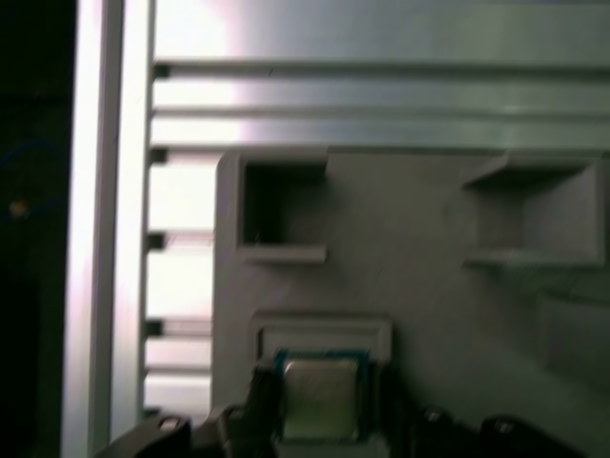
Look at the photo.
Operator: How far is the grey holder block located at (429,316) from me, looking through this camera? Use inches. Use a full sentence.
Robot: Relative to the camera, the grey holder block located at (429,316) sits at a depth of 6.4 inches.
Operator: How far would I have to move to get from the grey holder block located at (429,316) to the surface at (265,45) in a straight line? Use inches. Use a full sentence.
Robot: The Euclidean distance from the grey holder block located at (429,316) to the surface at (265,45) measures 5.7 inches.
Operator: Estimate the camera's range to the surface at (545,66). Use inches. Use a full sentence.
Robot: The distance between the lens and the surface at (545,66) is 6.8 inches.
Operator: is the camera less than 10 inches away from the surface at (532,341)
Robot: Yes
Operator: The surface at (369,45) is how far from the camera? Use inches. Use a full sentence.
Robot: From the lens, the surface at (369,45) is about 6.9 inches away.
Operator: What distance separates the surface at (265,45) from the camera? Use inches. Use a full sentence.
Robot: The camera sees the surface at (265,45) at a depth of 6.9 inches.
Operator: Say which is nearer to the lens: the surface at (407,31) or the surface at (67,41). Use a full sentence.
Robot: Measured from the camera, the closer of the surface at (407,31) and the surface at (67,41) is the surface at (407,31).
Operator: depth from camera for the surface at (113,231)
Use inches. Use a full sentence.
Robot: The surface at (113,231) sits 7.0 inches from the camera.
